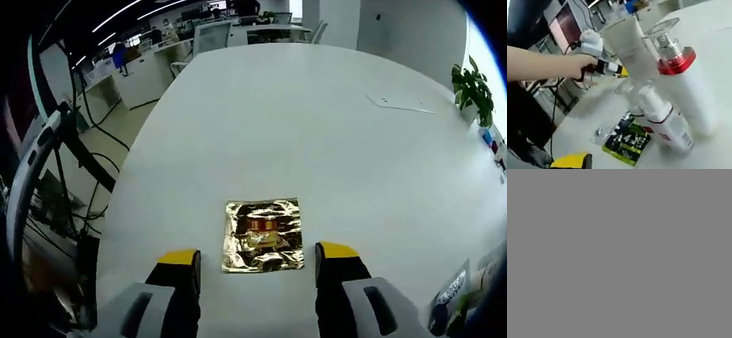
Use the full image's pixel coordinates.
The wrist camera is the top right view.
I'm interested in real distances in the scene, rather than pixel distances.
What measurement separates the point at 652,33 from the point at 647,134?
192 mm

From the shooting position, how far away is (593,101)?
57.1 centimetres

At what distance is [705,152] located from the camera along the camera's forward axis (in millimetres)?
188

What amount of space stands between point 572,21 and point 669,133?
690 mm

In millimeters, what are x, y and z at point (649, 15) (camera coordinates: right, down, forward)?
(453, -1164, 2575)

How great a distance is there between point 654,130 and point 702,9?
87.1cm

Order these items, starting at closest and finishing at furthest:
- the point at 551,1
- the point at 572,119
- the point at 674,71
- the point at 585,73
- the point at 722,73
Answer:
the point at 674,71 → the point at 722,73 → the point at 585,73 → the point at 572,119 → the point at 551,1

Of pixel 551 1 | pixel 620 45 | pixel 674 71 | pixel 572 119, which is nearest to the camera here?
pixel 674 71

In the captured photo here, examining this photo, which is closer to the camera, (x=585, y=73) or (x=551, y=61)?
(x=551, y=61)

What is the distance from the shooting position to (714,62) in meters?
0.34

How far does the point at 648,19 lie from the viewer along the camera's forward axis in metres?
2.65

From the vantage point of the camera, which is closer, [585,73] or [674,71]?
[674,71]

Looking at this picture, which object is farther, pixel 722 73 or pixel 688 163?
pixel 722 73

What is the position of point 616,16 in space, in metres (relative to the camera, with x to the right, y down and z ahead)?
(-0.141, -1.391, 3.264)

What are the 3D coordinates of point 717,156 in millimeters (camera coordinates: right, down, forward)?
(120, 98, 172)

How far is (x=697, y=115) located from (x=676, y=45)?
0.300 feet

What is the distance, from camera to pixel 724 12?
1.862 feet

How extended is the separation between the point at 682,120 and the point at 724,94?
120 mm

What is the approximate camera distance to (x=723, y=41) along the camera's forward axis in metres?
0.38

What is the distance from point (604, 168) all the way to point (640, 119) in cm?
15.0

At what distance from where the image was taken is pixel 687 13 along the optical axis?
854 mm

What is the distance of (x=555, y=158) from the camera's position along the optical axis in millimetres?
432

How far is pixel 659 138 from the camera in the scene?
21.2 centimetres
